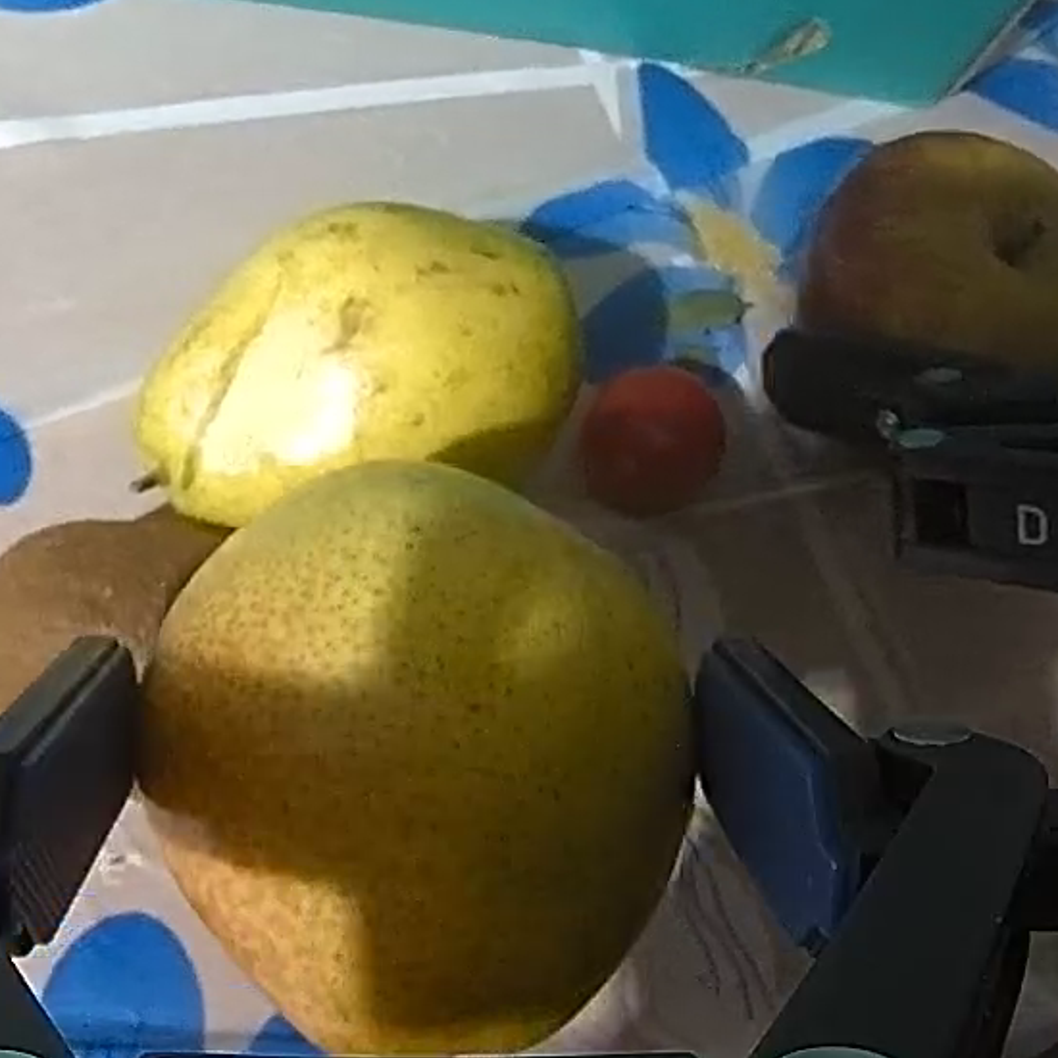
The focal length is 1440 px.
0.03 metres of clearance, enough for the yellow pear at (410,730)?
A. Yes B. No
B
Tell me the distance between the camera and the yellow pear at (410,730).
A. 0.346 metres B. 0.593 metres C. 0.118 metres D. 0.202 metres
C
